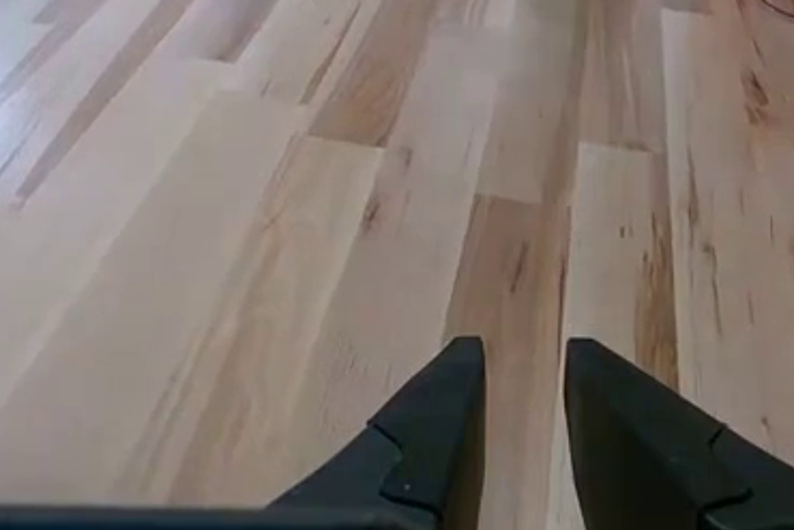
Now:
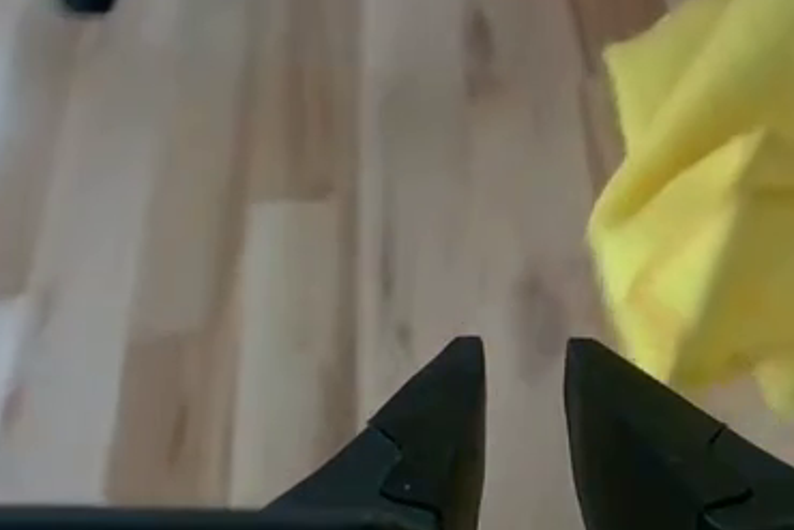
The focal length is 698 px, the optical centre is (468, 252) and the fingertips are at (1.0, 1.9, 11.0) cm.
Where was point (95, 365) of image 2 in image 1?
[446, 207]
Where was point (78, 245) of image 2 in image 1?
[433, 128]
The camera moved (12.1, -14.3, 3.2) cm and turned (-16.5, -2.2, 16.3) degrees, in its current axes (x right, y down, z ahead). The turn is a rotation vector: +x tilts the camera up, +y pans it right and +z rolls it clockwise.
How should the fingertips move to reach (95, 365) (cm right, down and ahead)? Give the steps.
Same point in image 1: (446, 207)
Lens distortion: small
Corrected for the turn = (446, 207) rotated by (16.5, 2.2, -16.3) degrees = (430, 3)
Parallax in y = 3 − 365 = -362 px
Pixels from centre = 3 − 252 = -249 px
Depth = (focal length × move down − pixels from centre × move ahead) / parallax = (698 × (-14.3) − (-249) × 3.2) / (-362) = (-9981.4 − (-796.8)) / (-362) = -9184.6 / (-362) = 25.4 cm
Right of the camera = (x − centre x) × depth / focal length = (95 − 468) × 25.4 / 698 = -13.6 cm
Down from the camera = (y − centre y) × depth / focal length = (365 − 252) × 25.4 / 698 = 4.1 cm
Offset = (right, down, depth) − fingertips = (-13.6, 4.1, 25.4) − (1.0, 1.9, 11.0) = (-14.6, 2.2, 14.4) cm
Between the fingers? no
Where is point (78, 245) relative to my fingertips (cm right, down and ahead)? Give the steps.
Same point in image 1: (433, 128)
Lens distortion: small
Corrected for the turn = (433, 128) rotated by (16.5, 2.2, -16.3) degrees = (391, -81)
Parallax in y = -81 − 245 = -326 px
Pixels from centre = -81 − 252 = -333 px
Depth = (focal length × move down − pixels from centre × move ahead) / parallax = (698 × (-14.3) − (-333) × 3.2) / (-326) = (-9981.4 − (-1065.6)) / (-326) = -8915.8 / (-326) = 27.3 cm
Right of the camera = (x − centre x) × depth / focal length = (78 − 468) × 27.3 / 698 = -15.3 cm
Down from the camera = (y − centre y) × depth / focal length = (245 − 252) × 27.3 / 698 = -0.3 cm
Offset = (right, down, depth) − fingertips = (-15.3, -0.3, 27.3) − (1.0, 1.9, 11.0) = (-16.3, -2.2, 16.3) cm
Between the fingers? no
